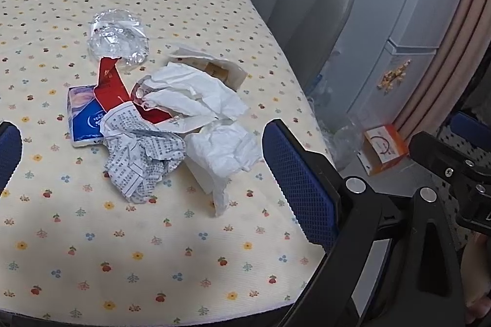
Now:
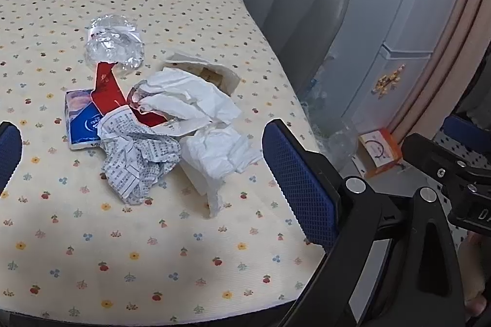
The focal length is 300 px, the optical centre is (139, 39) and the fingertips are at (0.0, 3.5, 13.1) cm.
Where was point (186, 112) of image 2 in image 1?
[192, 108]
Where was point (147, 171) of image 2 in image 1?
[150, 169]
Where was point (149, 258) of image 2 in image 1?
[153, 258]
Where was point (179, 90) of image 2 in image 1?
[184, 86]
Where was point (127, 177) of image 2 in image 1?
[131, 175]
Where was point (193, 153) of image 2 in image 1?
[198, 150]
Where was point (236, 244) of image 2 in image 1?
[242, 243]
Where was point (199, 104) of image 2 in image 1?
[204, 100]
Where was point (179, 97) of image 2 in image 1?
[184, 93]
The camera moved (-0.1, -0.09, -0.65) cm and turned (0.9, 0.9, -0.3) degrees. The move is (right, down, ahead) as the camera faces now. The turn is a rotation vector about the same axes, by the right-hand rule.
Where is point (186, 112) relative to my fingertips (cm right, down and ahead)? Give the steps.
Match in image 1: (192, 108)
Lens distortion: small
With the camera's turn undone = (192, 108) rotated by (-0.9, -0.9, 0.3) degrees = (187, 113)
Disparity in x = 187 - 186 = 1 px, too small to triangulate
Depth ≈ 26.2 cm
Right of the camera ≈ 4.2 cm
Down from the camera ≈ 6.5 cm
From the fingertips = (right, down, depth) - fingertips = (4.2, 6.5, 26.2) - (0.0, 3.5, 13.1) = (4.2, 3.0, 13.1) cm
Between the fingers? no
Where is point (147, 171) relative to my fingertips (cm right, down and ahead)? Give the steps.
Match in image 1: (150, 169)
Lens distortion: small
With the camera's turn undone = (150, 169) rotated by (-0.9, -0.9, 0.3) degrees = (145, 175)
Disparity in y = 175 - 171 = 4 px, too small to triangulate
Depth ≈ 21.9 cm
Right of the camera ≈ 0.6 cm
Down from the camera ≈ 10.3 cm
From the fingertips = (right, down, depth) - fingertips = (0.6, 10.3, 21.9) - (0.0, 3.5, 13.1) = (0.6, 6.8, 8.8) cm
Between the fingers? no
